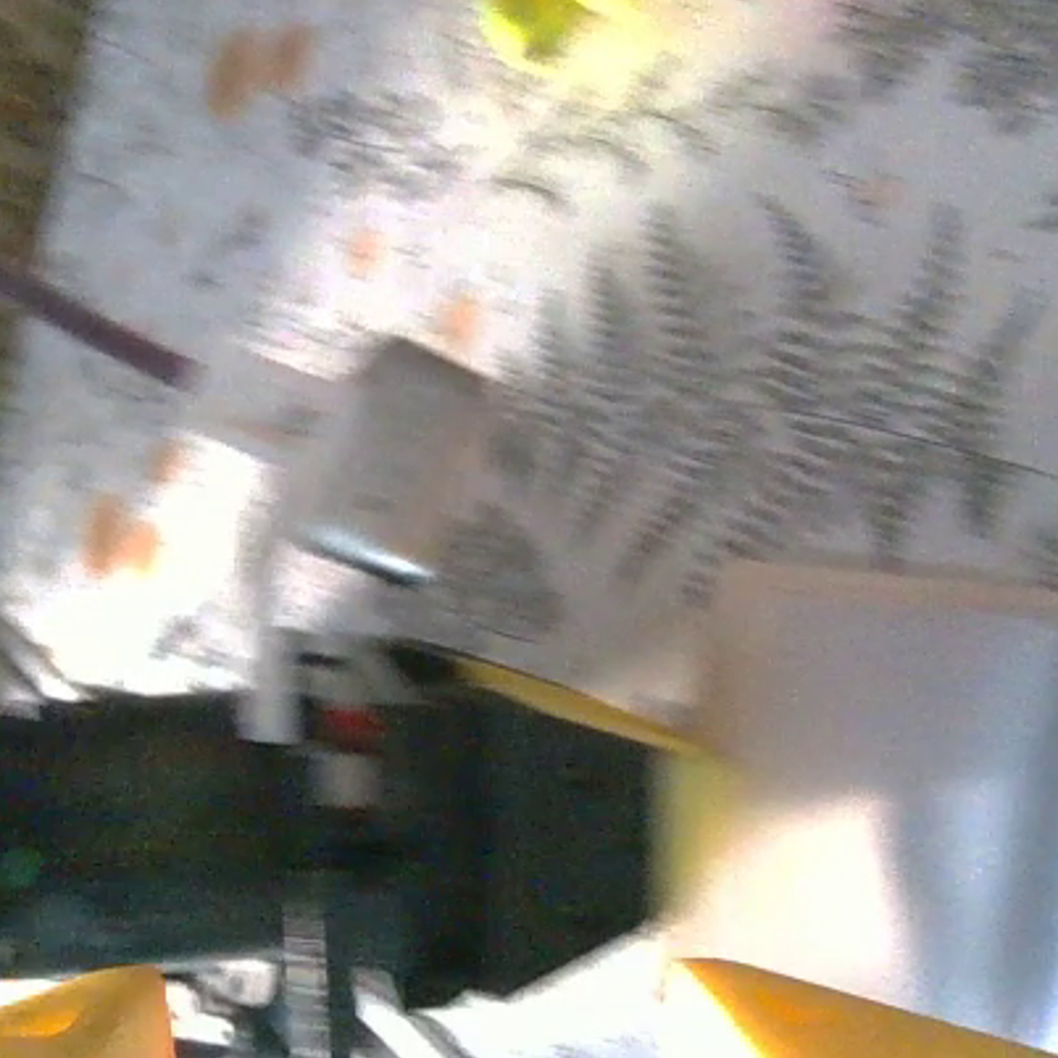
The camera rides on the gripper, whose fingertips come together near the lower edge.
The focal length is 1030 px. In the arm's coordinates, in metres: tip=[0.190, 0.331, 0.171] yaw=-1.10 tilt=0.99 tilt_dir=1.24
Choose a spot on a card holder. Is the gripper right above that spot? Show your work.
Card holder: at (1032, 759)
Spot straight below the gripper: (993, 912)
Gap right in the image ≈ 0.010 m
Gap up in the image ≈ 0.029 m
Image right, in the arm's axes = (cos(yaw), sin(yaw)) = (cos(-1.10), sin(-1.10)) = (0.454, -0.891)
Image up, in the arm's axes = (-sin(yaw), cos(yaw)) = (0.891, 0.454)
Move = gap right * image right + gap up * image up = 0.010 * (0.454, -0.891) + 0.029 * (0.891, 0.454) = (0.030, 0.004) m
Target = tip + move = (0.190, 0.331) + (0.030, 0.004) = (0.220, 0.335) m
Length of the move = sqrt(0.030^2 + 0.004^2) = 0.030 m
Lined up (within 0.02 m)? 0.030 >= 0.02, so no
